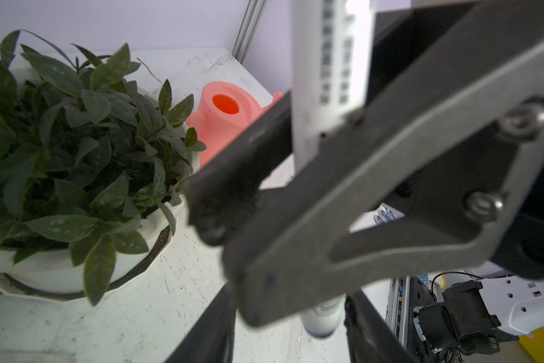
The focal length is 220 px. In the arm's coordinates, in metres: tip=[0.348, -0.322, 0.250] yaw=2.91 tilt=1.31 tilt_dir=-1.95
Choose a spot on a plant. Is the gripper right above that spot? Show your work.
Plant: pixel (86, 147)
Spot straight below the gripper: (291, 298)
Offset right in the image ≈ -0.112 m
Offset up in the image ≈ 0.065 m
Image right, in the arm's axes = (cos(yaw), sin(yaw)) = (cos(2.91), sin(2.91)) = (-0.973, 0.230)
Image up, in the arm's axes = (-sin(yaw), cos(yaw)) = (-0.230, -0.973)
Move = offset right · image right + offset up · image up = -0.112 · (-0.973, 0.230) + 0.065 · (-0.230, -0.973) = (0.094, -0.089) m
New position = tip + move = (0.348, -0.322) + (0.094, -0.089) = (0.442, -0.411) m
Length of the move = √(0.094² + (-0.089)²) = 0.129 m
Lined up (within 0.02 m)? 0.129 ≥ 0.02, so no
